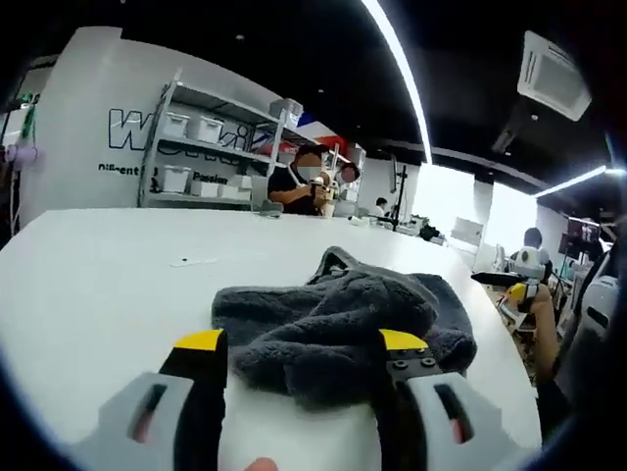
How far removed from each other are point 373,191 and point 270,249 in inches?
239.27

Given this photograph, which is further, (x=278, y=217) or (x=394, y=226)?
(x=394, y=226)

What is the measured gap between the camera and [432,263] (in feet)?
2.417

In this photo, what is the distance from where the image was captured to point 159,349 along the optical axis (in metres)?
0.127

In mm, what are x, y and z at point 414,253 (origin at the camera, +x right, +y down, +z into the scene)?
(490, 77, 859)

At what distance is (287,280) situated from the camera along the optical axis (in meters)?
0.356

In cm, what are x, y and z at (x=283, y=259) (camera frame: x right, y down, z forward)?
(-5.6, 5.1, 46.2)

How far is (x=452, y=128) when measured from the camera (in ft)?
10.040

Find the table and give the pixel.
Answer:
(108, 284)

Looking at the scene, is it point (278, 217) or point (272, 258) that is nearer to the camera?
point (272, 258)

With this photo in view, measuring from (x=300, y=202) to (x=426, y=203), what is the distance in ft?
17.158

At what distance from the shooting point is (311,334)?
131mm

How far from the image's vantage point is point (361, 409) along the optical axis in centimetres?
11.8

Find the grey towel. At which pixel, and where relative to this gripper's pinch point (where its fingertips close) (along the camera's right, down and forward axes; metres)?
[339, 328], offset (0.023, 0.011, 0.004)

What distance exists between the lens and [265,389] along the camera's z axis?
5.04 inches

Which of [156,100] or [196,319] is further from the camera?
[156,100]

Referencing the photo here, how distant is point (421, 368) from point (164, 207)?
2716mm

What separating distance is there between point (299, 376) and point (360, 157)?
5499mm

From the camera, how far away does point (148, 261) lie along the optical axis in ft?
0.907
